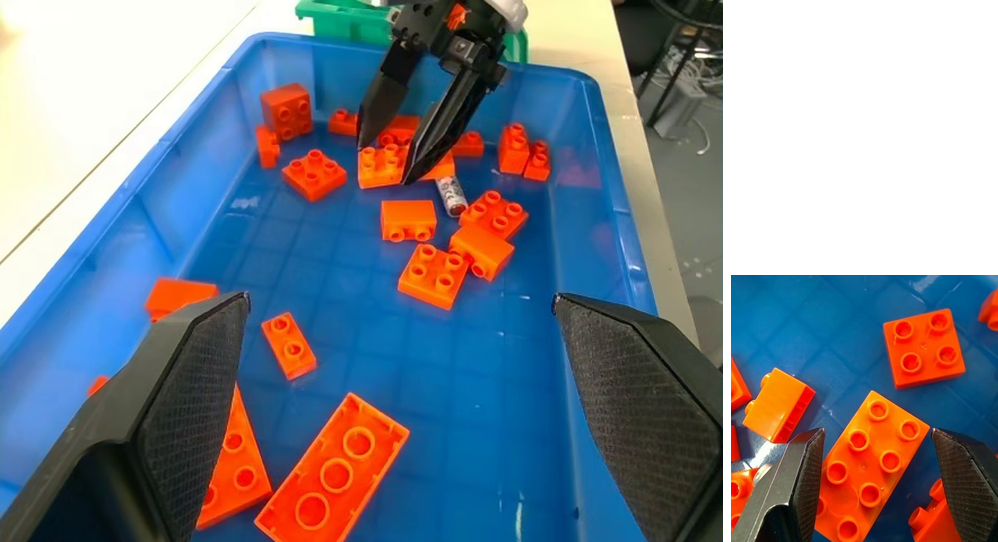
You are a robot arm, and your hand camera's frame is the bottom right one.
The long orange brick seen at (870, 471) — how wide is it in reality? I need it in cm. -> 3.1 cm
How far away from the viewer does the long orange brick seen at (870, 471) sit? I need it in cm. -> 9.9 cm
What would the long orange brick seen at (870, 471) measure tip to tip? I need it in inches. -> 2.4 in
